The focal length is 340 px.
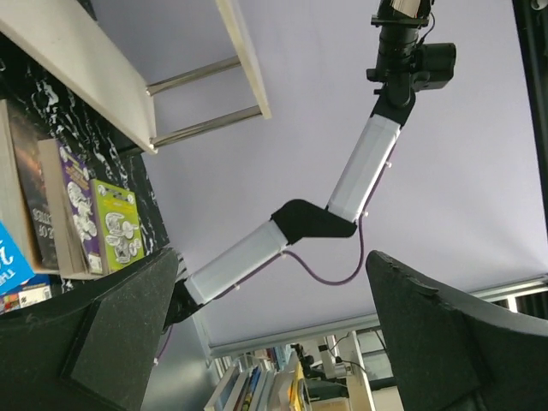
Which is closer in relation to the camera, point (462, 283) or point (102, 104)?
point (102, 104)

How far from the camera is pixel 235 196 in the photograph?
0.879m

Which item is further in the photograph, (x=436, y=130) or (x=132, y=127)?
(x=436, y=130)

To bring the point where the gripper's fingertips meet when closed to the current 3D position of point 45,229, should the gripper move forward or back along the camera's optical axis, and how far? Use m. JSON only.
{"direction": "forward", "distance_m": 0.273}

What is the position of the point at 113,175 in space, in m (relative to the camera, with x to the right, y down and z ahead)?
(-0.344, -0.071, 0.705)

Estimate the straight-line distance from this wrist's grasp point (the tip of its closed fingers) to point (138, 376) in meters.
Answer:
0.069

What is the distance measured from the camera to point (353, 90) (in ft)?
2.670

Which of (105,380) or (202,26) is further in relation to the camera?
(202,26)

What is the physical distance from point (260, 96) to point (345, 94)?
0.256 metres

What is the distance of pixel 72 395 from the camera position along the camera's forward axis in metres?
0.075

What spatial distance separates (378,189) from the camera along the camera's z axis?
0.841 metres

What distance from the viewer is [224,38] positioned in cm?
81.6

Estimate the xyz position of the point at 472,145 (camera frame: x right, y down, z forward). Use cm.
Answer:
(47.9, -15.5, 80.5)

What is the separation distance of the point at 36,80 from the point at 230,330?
733 mm

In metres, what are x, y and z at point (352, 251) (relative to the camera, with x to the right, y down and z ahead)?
(0.203, 0.112, 0.878)

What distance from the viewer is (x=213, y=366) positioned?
93.3 centimetres

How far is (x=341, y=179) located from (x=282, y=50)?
0.438 m

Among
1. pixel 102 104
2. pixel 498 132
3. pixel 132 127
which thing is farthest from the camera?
pixel 498 132

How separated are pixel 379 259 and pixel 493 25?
88.9 centimetres

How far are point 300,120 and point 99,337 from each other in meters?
0.801

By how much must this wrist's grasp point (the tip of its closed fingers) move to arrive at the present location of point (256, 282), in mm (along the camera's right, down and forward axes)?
(-49, 181, 760)

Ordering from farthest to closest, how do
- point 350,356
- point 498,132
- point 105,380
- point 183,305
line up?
point 350,356 > point 498,132 > point 183,305 > point 105,380

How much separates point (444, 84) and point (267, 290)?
63.8cm

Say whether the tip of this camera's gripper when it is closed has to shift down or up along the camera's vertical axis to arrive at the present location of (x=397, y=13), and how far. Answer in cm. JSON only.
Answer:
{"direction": "up", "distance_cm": 29.2}

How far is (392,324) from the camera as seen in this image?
11.8 centimetres

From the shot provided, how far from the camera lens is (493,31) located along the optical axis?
0.758 metres

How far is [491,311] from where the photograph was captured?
0.076m
